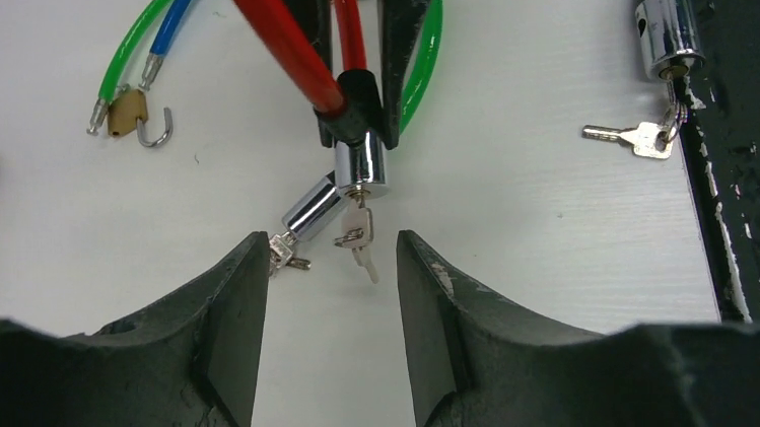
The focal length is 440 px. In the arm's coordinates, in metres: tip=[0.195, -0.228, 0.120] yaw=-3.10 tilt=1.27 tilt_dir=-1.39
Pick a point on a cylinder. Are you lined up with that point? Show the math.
Cylinder: pixel (357, 157)
Spot straight below the gripper: (421, 281)
Offset right in the picture ≈ -0.002 m
Offset up in the picture ≈ 0.042 m
Picture right, in the arm's axes = (cos(yaw), sin(yaw)) = (cos(-3.10), sin(-3.10)) = (-0.999, -0.042)
Picture up, in the arm's axes = (-sin(yaw), cos(yaw)) = (0.042, -0.999)
Move = offset right × picture right + offset up × picture up = -0.002 × (-0.999, -0.042) + 0.042 × (0.042, -0.999) = (0.004, -0.042) m
New position = tip + move = (0.195, -0.228) + (0.004, -0.042) = (0.199, -0.270) m
Length of the move = √(0.004² + (-0.042)²) = 0.042 m
Lined up (within 0.02 m)? 0.042 ≥ 0.02, so no
